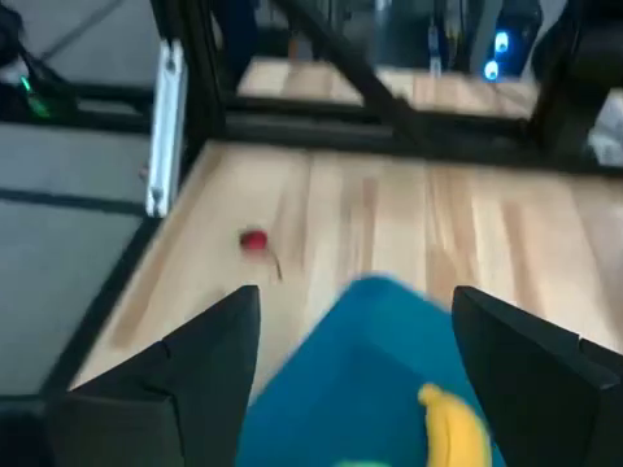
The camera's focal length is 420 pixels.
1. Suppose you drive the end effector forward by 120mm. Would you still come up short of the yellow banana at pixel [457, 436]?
No
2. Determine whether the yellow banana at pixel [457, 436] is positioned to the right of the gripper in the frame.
Yes
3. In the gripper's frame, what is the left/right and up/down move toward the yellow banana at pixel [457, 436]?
60mm right, 128mm down
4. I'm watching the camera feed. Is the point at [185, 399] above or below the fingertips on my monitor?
Below
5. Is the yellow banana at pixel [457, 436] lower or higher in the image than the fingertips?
Lower
